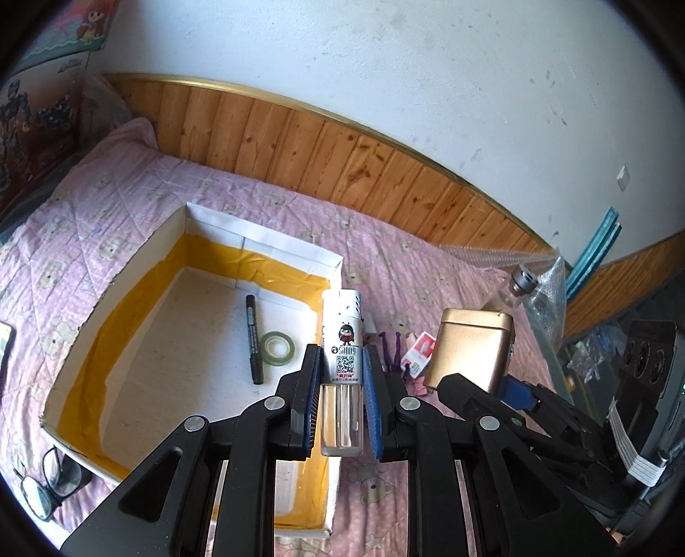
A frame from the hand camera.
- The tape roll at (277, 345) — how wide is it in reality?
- about 1.8 in
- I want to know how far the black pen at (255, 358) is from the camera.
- about 12.0 in
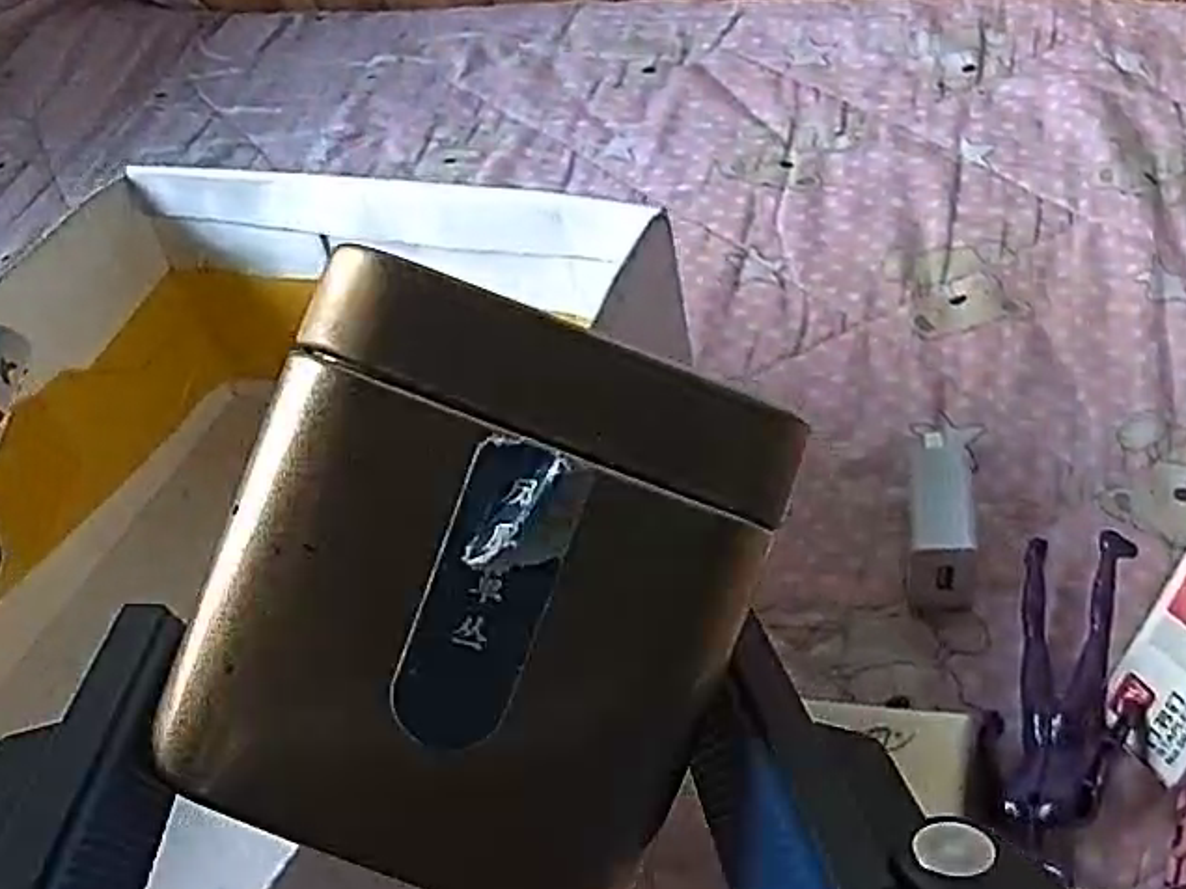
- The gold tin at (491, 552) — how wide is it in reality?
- about 1.8 in
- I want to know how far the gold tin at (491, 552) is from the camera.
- about 3.7 in
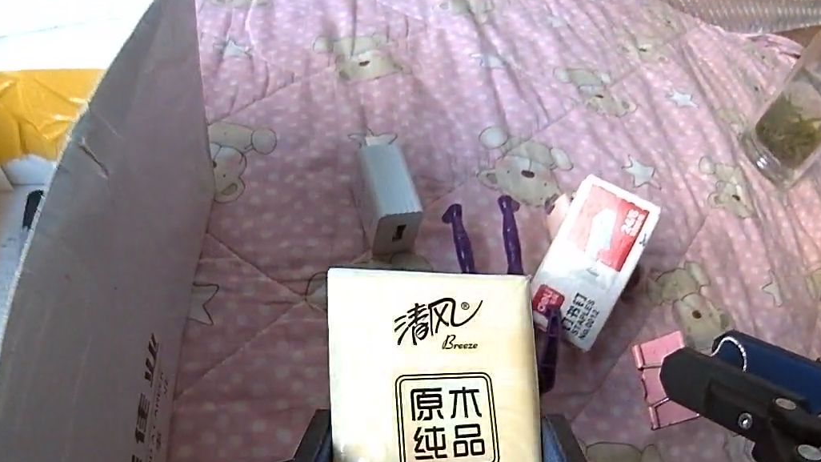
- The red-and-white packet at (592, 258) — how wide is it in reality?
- about 1.4 in
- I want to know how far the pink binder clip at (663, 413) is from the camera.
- about 6.5 in
